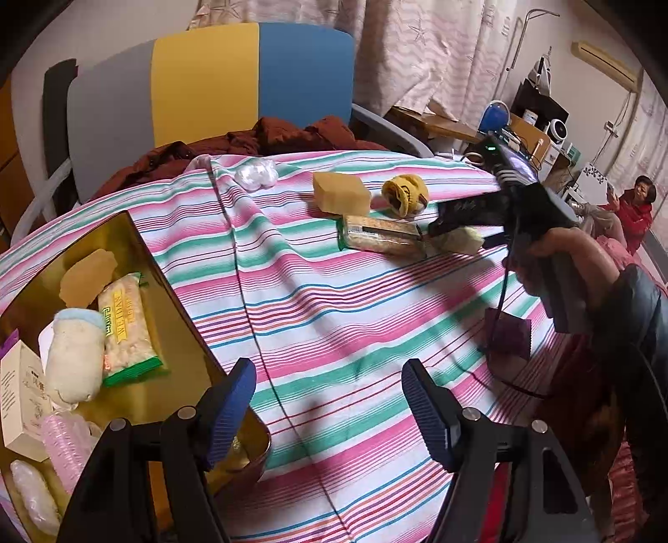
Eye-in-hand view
**Find a green-edged snack packet and give the pixel. If something is missing from the image, reply "NOT_FOUND".**
column 125, row 323

**Can you see whether the spot at column 408, row 387 or the tan sponge at pixel column 342, row 194 is farther from the camera? If something is missing from the image, reply "NOT_FOUND".**
tan sponge at pixel column 342, row 194

**distance from the spot at column 457, row 243 to the spot at column 315, row 409 (mm)? Roughly is fine.**
272

**What's the camera depth reading for the spot at column 459, row 375 (mm)? Roughly is fine.**
205

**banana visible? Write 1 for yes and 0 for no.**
0

